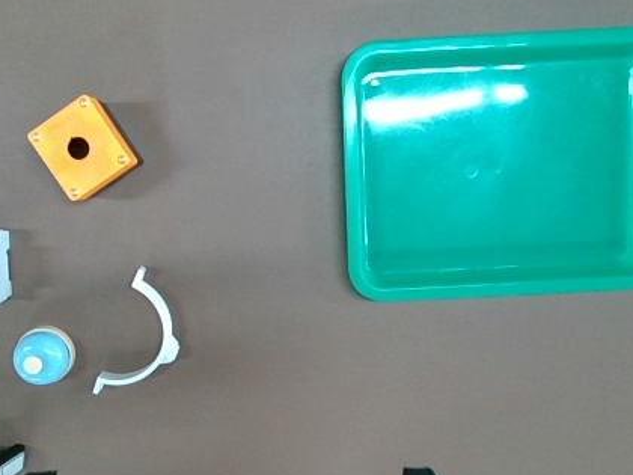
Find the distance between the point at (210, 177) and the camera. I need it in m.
0.62m
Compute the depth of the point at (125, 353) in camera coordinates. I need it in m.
0.64m
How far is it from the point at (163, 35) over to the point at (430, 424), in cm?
52cm
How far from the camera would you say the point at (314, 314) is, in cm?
65cm
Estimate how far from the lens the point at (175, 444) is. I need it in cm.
65cm
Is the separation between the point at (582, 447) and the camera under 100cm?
Yep
